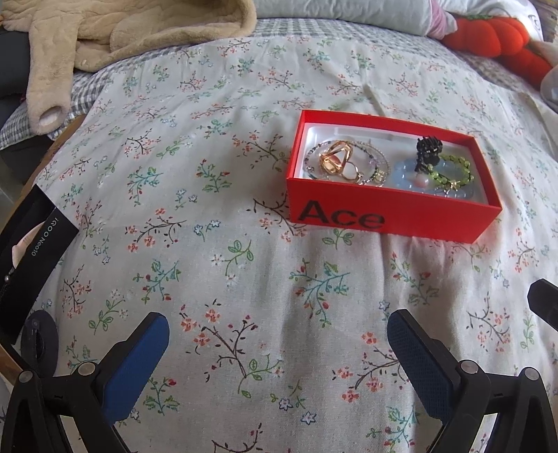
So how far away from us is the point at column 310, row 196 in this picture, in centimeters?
19.0 centimeters
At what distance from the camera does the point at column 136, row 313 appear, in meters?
0.179 meters
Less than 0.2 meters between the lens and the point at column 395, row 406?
Yes
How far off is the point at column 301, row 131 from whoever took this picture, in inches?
8.6 inches
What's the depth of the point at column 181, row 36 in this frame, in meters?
0.397 meters
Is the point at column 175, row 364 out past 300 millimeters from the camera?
No
